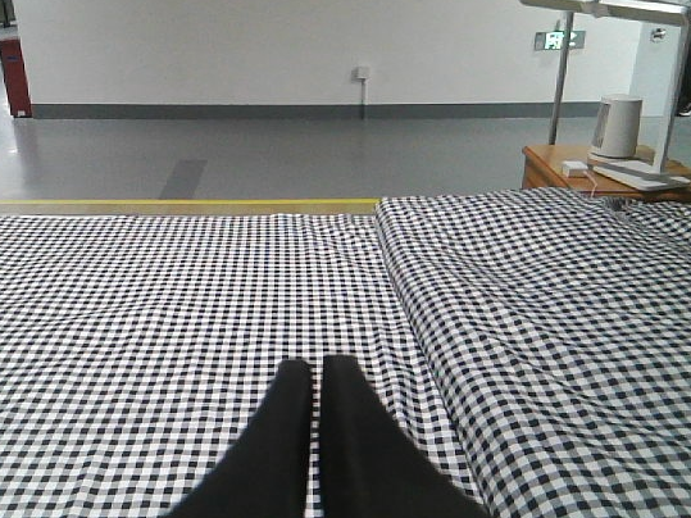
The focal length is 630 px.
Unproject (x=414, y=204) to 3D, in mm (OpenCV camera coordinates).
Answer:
(148, -117, 1374)

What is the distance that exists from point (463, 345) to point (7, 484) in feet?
1.87

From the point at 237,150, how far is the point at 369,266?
2663 mm

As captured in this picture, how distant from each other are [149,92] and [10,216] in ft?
10.13

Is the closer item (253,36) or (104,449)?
(104,449)

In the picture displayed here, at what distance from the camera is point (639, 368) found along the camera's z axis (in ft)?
2.60

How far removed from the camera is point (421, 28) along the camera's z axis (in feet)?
13.94

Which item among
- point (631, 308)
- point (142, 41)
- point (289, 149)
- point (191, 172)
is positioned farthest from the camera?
point (142, 41)

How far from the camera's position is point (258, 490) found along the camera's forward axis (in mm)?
75

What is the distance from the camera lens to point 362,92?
441.1 cm

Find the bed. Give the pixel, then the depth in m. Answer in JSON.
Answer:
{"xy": [113, 322], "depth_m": 1.019}

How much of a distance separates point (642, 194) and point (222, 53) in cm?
326.5

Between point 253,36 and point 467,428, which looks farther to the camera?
point 253,36

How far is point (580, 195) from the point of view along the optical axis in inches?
54.32

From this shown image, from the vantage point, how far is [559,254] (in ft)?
3.63

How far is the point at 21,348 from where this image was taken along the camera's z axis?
0.95 meters

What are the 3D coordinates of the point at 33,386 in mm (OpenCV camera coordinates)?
(-426, 174, 861)

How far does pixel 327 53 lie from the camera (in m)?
4.28
